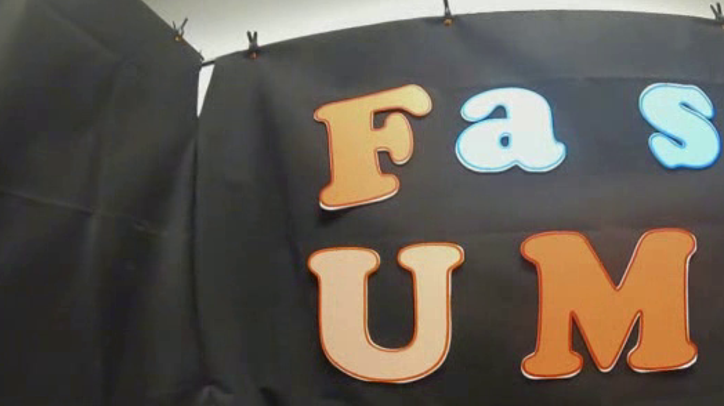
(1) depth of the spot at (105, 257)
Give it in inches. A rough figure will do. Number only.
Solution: 29
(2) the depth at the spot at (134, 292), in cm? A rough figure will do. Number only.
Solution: 79
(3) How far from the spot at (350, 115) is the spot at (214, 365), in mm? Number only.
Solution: 759
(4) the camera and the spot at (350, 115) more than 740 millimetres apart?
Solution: yes
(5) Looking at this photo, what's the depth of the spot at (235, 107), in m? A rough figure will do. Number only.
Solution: 1.24
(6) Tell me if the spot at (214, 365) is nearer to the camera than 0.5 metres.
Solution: no
